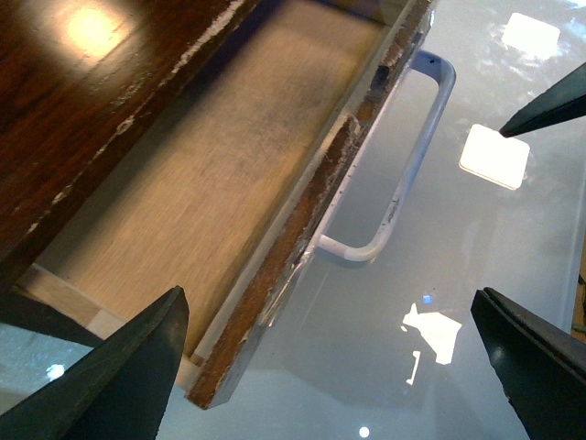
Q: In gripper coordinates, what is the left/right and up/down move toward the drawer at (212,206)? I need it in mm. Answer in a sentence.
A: Move the gripper 56 mm left and 30 mm down.
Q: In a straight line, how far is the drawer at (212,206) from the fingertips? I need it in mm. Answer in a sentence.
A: I estimate 133 mm.
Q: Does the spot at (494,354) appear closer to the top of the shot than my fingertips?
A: No.
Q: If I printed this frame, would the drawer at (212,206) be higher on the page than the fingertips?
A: Yes.
